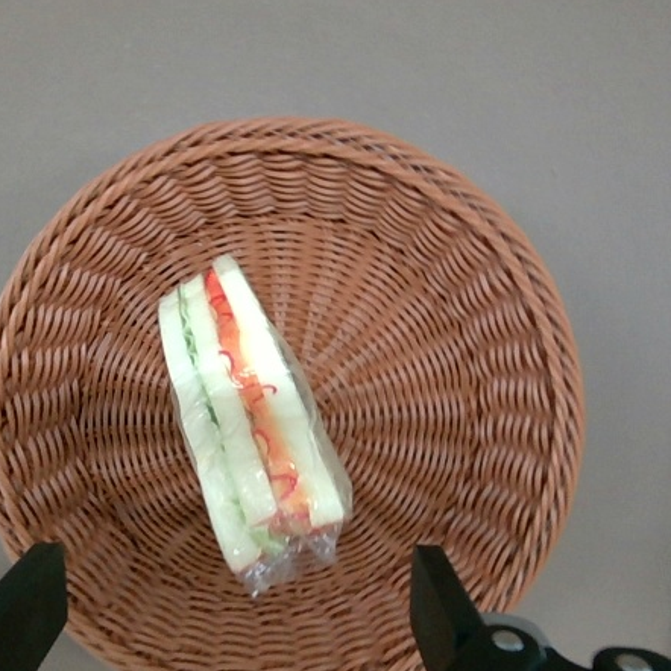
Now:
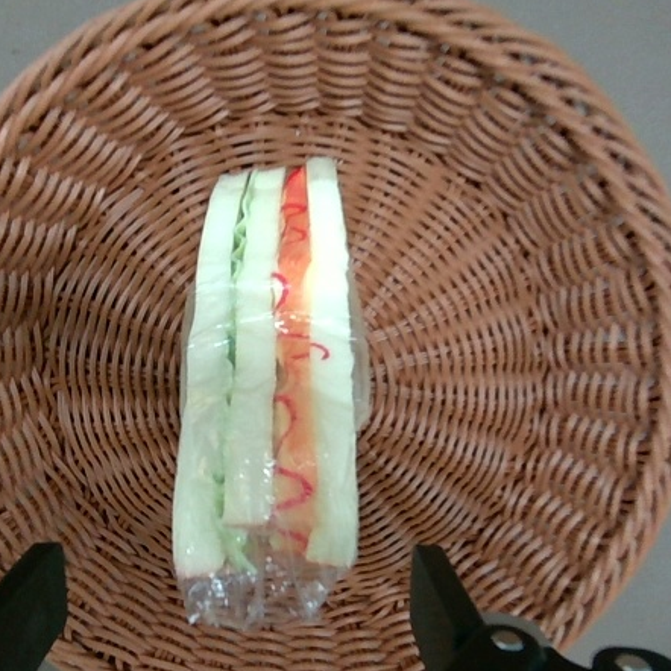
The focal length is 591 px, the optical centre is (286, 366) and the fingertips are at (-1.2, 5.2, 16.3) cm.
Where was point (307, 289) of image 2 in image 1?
[245, 352]
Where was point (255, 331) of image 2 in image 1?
[222, 395]
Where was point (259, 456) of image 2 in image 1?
[251, 472]
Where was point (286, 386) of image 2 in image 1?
[256, 422]
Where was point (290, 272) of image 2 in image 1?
[230, 345]
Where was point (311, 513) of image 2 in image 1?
[302, 495]
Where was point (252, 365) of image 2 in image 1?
[228, 417]
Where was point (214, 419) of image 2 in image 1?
[217, 463]
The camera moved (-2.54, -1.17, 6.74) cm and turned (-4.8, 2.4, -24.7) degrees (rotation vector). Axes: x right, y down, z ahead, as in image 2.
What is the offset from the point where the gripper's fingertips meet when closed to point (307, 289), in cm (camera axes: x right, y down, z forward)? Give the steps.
Match in image 1: (245, 352)
Lens distortion: small
Without the rotation = (245, 352) rotated by (4.8, -2.4, 24.7) degrees = (241, 282)
Parallax in x = 241 − 307 = -66 px
Pixels from centre = 241 − 286 = -45 px
Depth = (focal length × move right − pixels from centre × move ahead) / parallax = (591 × (-2.54) − (-45) × 6.74) / (-66) = (-1501.14 − (-303.3)) / (-66) = -1197.84 / (-66) = 18.1 cm
Right of the camera = (x − centre x) × depth / focal length = (307 − 286) × 18.1 / 591 = 0.6 cm
Down from the camera = (y − centre y) × depth / focal length = (289 − 366) × 18.1 / 591 = -2.4 cm
From the fingertips = (right, down, depth) − fingertips = (0.6, -2.4, 18.1) − (-1.2, 5.2, 16.3) = (1.8, -7.6, 1.8) cm
Between the fingers? no
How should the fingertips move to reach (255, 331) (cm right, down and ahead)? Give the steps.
Match in image 1: (222, 395)
Lens distortion: small
Without the rotation = (222, 395) rotated by (4.8, -2.4, 24.7) degrees = (202, 312)
Parallax in x = 202 − 255 = -53 px
Pixels from centre = 202 − 286 = -84 px
Depth = (focal length × move right − pixels from centre × move ahead) / parallax = (591 × (-2.54) − (-84) × 6.74) / (-53) = (-1501.14 − (-566.16)) / (-53) = -934.98 / (-53) = 17.6 cm
Right of the camera = (x − centre x) × depth / focal length = (255 − 286) × 17.6 / 591 = -0.9 cm
Down from the camera = (y − centre y) × depth / focal length = (331 − 366) × 17.6 / 591 = -1.0 cm
From the fingertips = (right, down, depth) − fingertips = (-0.9, -1.0, 17.6) − (-1.2, 5.2, 16.3) = (0.3, -6.2, 1.3) cm
Between the fingers? no
